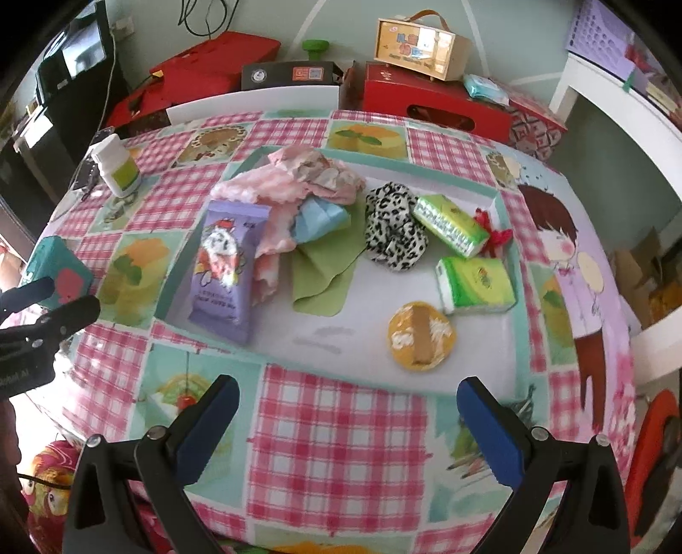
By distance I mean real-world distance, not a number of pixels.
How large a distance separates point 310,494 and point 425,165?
37.2cm

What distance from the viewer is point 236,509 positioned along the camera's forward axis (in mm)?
130

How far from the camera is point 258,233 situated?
0.553 ft

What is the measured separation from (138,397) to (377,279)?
236mm

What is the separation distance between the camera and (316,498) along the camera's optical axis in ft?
0.459

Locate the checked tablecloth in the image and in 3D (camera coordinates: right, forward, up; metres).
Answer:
[341, 435], at (-0.003, 0.164, -0.093)

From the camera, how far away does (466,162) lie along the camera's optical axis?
315 mm

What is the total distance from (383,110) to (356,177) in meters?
0.323

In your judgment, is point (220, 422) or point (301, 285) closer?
point (220, 422)

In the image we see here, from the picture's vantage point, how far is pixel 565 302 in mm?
212

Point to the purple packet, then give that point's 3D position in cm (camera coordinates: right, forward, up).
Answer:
(225,264), at (-8.5, 17.1, 2.5)

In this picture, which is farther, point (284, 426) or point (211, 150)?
point (211, 150)

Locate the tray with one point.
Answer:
(507, 205)

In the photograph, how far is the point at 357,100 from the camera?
0.425 metres

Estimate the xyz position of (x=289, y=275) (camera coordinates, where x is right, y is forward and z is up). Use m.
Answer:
(-0.047, 0.213, 0.021)

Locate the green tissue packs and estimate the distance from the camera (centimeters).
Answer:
(475, 284), 19.2 centimeters

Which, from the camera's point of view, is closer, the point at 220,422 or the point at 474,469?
the point at 220,422

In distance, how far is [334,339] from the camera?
193 mm

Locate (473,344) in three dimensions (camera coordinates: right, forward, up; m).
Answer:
(0.105, 0.195, -0.036)

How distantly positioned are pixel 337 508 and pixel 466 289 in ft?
0.617

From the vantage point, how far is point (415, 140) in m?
0.329
